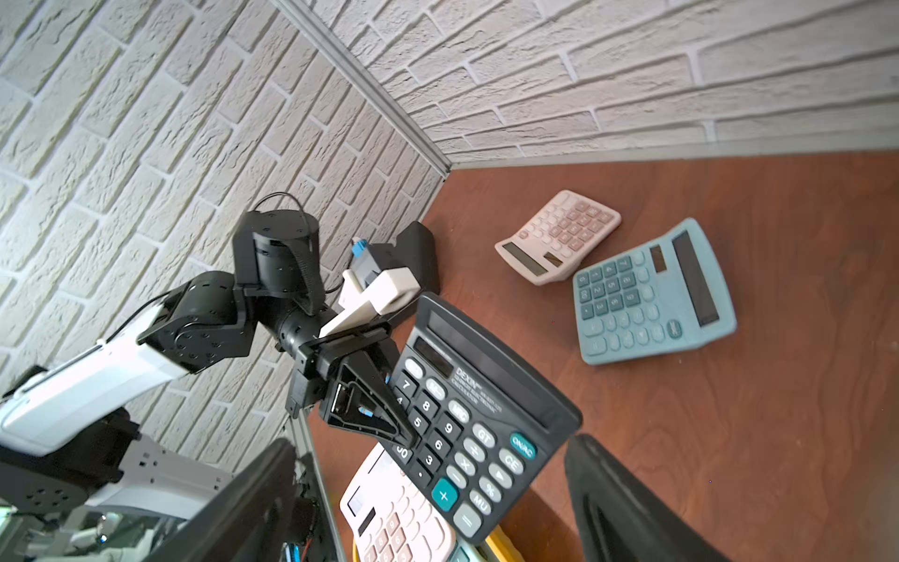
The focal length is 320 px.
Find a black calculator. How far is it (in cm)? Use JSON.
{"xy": [491, 418], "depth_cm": 22.0}
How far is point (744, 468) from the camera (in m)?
0.253
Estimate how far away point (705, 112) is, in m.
0.385
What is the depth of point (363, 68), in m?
0.745
